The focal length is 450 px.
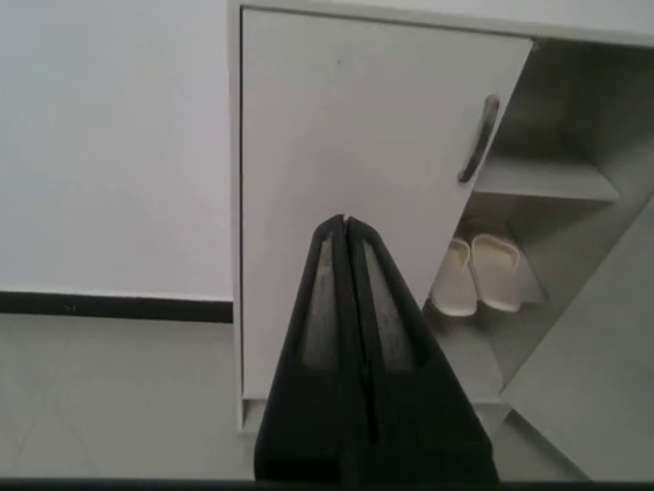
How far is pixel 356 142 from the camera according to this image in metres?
0.401

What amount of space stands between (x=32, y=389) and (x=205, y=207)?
1.618 feet

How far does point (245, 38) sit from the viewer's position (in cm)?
33.1

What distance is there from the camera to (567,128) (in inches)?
27.02

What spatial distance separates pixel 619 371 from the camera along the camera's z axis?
0.609 m

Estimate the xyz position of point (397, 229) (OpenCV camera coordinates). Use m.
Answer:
(0.074, -0.017, 0.478)

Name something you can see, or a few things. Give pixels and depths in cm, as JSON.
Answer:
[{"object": "inner shelf", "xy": [544, 184], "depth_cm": 57.9}]

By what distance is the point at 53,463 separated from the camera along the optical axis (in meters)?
0.738

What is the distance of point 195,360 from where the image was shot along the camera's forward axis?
903 millimetres

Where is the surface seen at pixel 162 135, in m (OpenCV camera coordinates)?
(-0.253, -0.169, 0.673)

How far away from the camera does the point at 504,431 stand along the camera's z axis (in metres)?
0.907

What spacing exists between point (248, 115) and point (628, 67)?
0.502 m

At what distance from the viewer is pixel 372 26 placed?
1.103 feet

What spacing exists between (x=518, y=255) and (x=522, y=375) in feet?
0.648

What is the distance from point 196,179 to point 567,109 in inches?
23.30

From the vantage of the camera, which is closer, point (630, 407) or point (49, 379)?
point (630, 407)

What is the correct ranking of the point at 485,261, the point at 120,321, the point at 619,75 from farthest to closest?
the point at 120,321 → the point at 485,261 → the point at 619,75

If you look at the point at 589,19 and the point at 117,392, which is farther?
the point at 117,392
